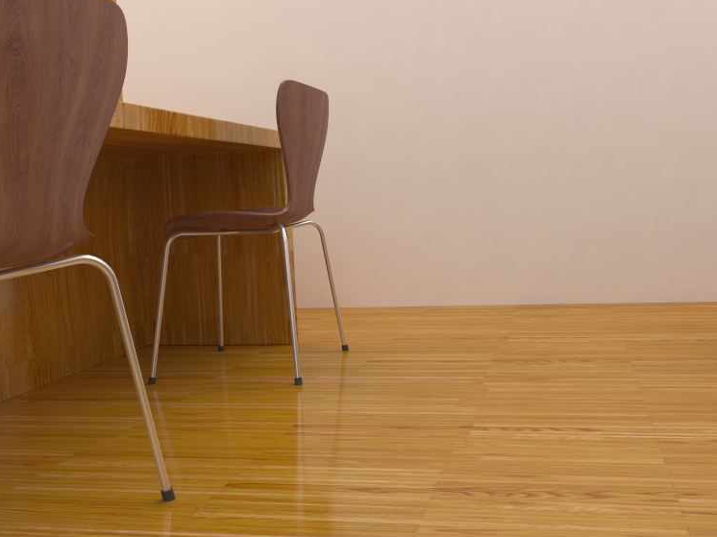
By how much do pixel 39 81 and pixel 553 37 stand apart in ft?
7.52

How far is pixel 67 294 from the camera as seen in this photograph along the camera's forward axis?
217 cm

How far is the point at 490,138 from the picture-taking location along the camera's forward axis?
118 inches

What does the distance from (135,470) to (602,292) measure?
6.59ft

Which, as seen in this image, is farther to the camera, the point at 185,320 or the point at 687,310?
the point at 687,310

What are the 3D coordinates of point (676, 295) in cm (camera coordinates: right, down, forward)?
(110, 9, 290)

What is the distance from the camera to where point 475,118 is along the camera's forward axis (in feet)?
9.88

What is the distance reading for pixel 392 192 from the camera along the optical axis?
3.11 meters

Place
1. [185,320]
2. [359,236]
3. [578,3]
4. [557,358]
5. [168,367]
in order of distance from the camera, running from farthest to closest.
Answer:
[359,236] → [578,3] → [185,320] → [168,367] → [557,358]

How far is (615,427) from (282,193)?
125cm

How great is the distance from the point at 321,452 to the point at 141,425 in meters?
0.43

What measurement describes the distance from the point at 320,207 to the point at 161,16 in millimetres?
951

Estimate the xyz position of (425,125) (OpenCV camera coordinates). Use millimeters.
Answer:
(241, -517, 3058)

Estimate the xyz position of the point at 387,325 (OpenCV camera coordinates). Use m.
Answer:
(0.09, 0.18, 2.72)

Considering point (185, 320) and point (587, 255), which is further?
point (587, 255)

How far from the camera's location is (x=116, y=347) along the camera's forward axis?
2.39 meters

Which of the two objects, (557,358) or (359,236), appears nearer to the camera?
(557,358)

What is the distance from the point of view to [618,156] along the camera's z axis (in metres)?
2.91

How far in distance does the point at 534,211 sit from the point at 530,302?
323 mm

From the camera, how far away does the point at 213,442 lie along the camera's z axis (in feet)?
4.95

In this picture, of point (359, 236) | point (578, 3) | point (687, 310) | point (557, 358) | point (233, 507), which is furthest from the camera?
point (359, 236)

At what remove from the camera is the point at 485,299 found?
10.1ft

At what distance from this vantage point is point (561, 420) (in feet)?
5.01
